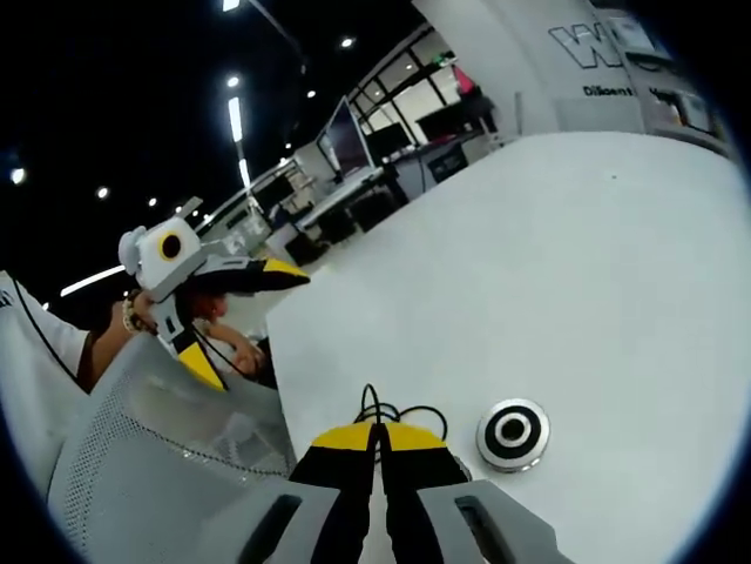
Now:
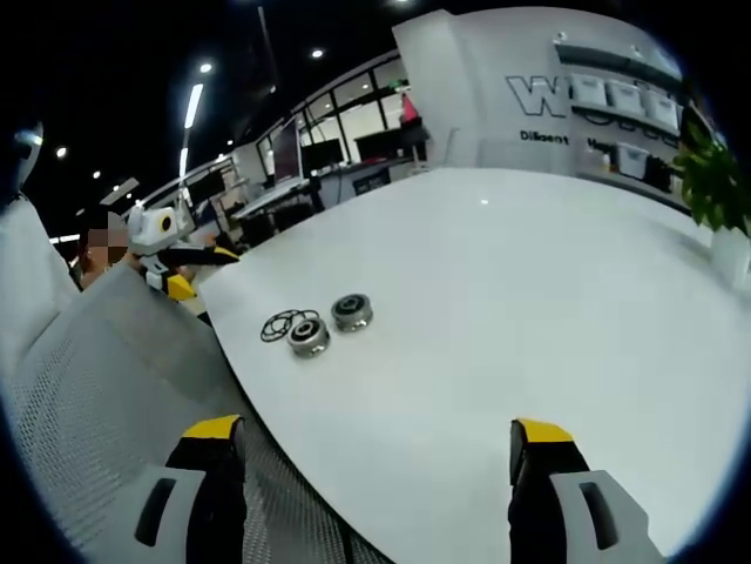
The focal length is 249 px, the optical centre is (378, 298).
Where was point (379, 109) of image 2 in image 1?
[432, 86]
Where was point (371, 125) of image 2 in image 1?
[428, 103]
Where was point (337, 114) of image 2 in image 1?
[390, 99]
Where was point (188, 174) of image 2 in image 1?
[253, 183]
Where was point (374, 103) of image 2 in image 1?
[425, 82]
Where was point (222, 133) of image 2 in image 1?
[275, 139]
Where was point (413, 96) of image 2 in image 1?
[463, 67]
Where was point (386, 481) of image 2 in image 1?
out of view
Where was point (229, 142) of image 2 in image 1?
[287, 146]
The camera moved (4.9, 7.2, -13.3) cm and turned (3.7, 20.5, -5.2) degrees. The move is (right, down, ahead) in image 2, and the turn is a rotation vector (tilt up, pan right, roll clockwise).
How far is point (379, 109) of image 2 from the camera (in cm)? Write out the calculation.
Same point in image 1: (432, 86)
Lens distortion: too large to triangulate
Depth by eye ≈ 291.0 cm
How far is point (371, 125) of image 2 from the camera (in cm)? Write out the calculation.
Same point in image 1: (428, 103)
Lens distortion: too large to triangulate
Depth by eye ≈ 315.8 cm
